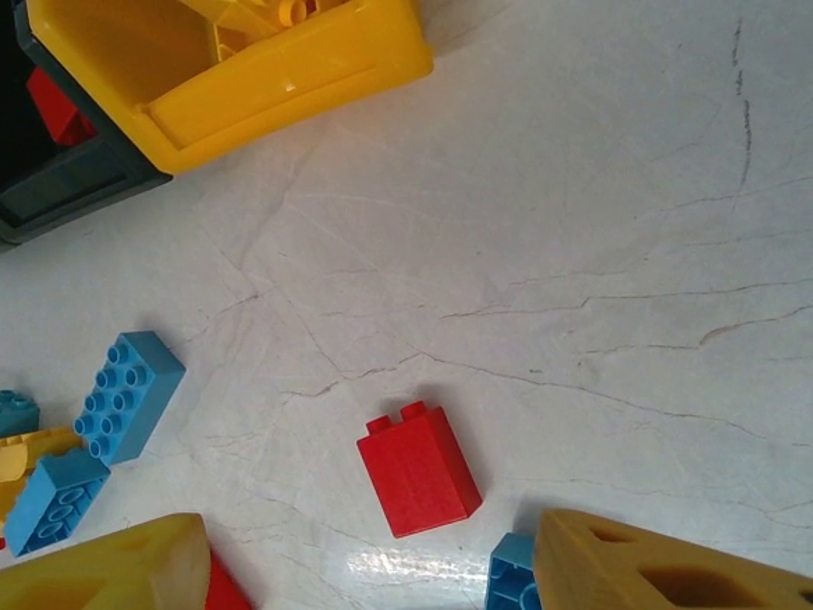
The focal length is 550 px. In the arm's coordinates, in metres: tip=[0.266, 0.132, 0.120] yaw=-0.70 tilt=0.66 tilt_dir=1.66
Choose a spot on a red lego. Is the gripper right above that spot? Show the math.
Red lego: at (418, 467)
Going straight down, the gripper lands at: (522, 433)
Gap right in the picture ~ -0.033 m
Gap up in the picture ~ -0.012 m
Picture right, in the arm's axes = (cos(yaw), sin(yaw)) = (cos(-0.70), sin(-0.70)) = (0.765, -0.644)
Picture up, in the arm's axes = (-sin(yaw), cos(yaw)) = (0.644, 0.765)
Move = gap right * picture right + gap up * picture up = -0.033 * (0.765, -0.644) + (-0.012) * (0.644, 0.765) = (-0.033, 0.012) m
Goal = tip + move = (0.266, 0.132) + (-0.033, 0.012) = (0.233, 0.144) m
Distance to move = sqrt((-0.033)**2 + 0.012**2) = 0.035 m
Lined up (within 0.02 m)? 0.035 >= 0.02, so no
